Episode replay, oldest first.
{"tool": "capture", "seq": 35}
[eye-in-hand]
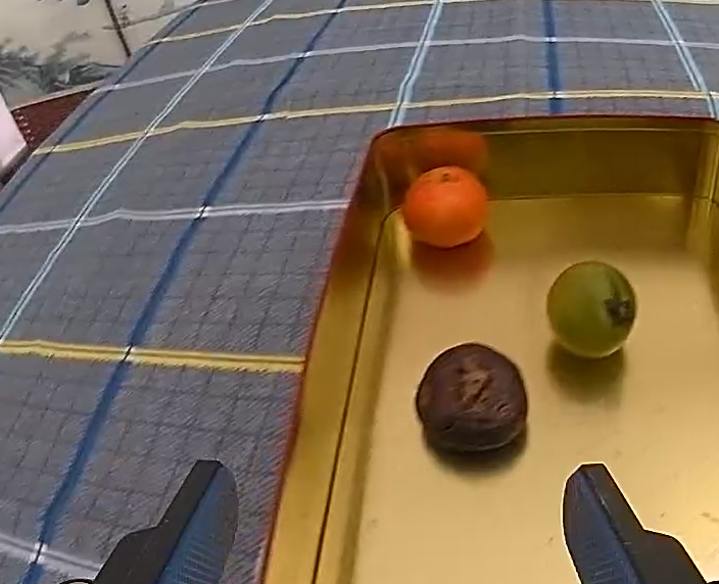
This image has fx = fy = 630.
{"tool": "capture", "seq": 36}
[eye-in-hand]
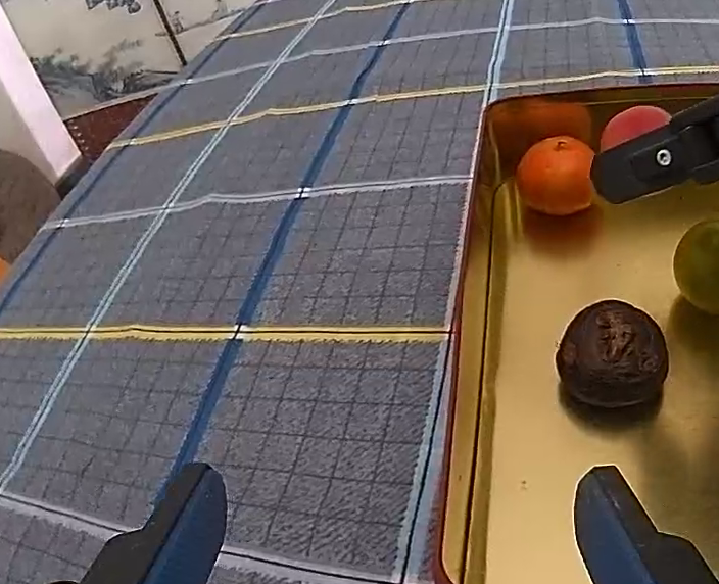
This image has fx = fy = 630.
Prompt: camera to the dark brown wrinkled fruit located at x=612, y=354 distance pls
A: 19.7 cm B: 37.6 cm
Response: A

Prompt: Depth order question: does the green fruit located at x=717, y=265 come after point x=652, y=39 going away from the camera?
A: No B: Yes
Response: A

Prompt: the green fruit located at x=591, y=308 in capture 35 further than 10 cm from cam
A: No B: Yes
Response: B

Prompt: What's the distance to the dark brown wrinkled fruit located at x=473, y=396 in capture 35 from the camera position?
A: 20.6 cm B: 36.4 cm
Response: A

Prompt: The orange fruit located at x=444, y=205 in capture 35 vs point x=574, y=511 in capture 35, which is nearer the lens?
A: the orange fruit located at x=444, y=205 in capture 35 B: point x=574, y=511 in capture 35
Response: B

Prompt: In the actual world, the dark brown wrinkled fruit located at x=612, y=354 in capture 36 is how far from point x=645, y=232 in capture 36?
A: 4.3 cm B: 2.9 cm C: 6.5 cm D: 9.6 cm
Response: D

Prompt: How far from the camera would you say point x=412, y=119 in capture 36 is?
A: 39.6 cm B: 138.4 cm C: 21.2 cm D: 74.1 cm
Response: A

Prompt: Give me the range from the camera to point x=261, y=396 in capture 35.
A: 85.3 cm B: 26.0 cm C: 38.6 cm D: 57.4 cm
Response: B

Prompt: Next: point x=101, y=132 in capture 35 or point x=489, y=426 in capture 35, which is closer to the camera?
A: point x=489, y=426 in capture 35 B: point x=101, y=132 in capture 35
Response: A

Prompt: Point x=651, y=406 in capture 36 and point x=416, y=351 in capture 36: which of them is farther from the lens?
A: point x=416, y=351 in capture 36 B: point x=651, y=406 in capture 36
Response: A

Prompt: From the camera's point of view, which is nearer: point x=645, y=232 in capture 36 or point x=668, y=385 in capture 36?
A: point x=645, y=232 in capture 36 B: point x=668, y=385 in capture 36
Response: B

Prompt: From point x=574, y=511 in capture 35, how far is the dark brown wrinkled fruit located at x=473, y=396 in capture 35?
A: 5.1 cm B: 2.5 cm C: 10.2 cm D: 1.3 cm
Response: C

